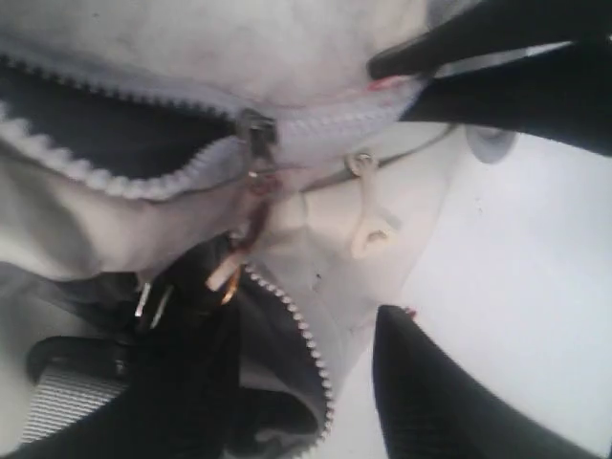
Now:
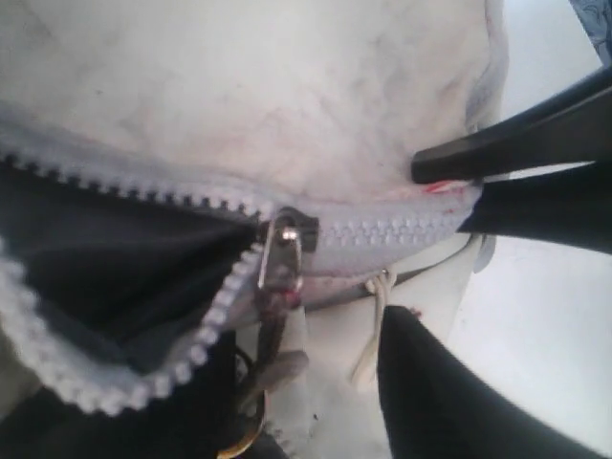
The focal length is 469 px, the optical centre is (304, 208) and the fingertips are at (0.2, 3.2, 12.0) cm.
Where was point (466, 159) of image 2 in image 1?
[407, 56]
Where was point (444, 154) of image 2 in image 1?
[391, 53]
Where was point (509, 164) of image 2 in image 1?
[441, 58]
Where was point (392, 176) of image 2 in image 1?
[354, 75]
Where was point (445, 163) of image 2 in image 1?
[390, 62]
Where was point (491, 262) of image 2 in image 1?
[512, 151]
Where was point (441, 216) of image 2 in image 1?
[379, 109]
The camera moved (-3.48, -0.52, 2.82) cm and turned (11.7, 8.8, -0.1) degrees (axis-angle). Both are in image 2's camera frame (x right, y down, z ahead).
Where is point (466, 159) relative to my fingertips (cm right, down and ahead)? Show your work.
In image 1: (407, 56)
Lens distortion: small
Corrected for the turn = (407, 56) rotated by (-11.7, -8.8, 0.1) degrees = (331, 159)
Shift in x = 331 − 466 = -135 px
Pixels from centre = 331 − 304 = 27 px
Depth = (focal length × move right − pixels from centre × move ahead) / shift = (469 × (-3.48) − 27 × 2.82) / (-135) = (-1632.12 − 76.14) / (-135) = -1708.26 / (-135) = 12.7 cm
Right of the camera = (x − centre x) × depth / focal length = (466 − 304) × 12.7 / 469 = 4.4 cm
Down from the camera = (y − centre y) × depth / focal length = (159 − 208) × 12.7 / 469 = -1.3 cm
Offset = (right, down, depth) − fingertips = (4.4, -1.3, 12.7) − (0.2, 3.2, 12.0) = (4.2, -4.5, 0.7) cm
Between the fingers? no
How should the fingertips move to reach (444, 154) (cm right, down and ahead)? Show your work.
In image 1: (391, 53)
Lens distortion: small
Corrected for the turn = (391, 53) rotated by (-11.7, -8.8, 0.1) degrees = (316, 156)
Shift in x = 316 − 444 = -128 px
Pixels from centre = 316 − 304 = 12 px
Depth = (focal length × move right − pixels from centre × move ahead) / shift = (469 × (-3.48) − 12 × 2.82) / (-128) = (-1632.12 − 33.84) / (-128) = -1665.96 / (-128) = 13.0 cm
Right of the camera = (x − centre x) × depth / focal length = (444 − 304) × 13.0 / 469 = 3.9 cm
Down from the camera = (y − centre y) × depth / focal length = (154 − 208) × 13.0 / 469 = -1.5 cm
Offset = (right, down, depth) − fingertips = (3.9, -1.5, 13.0) − (0.2, 3.2, 12.0) = (3.7, -4.7, 1.0) cm
Between the fingers? no
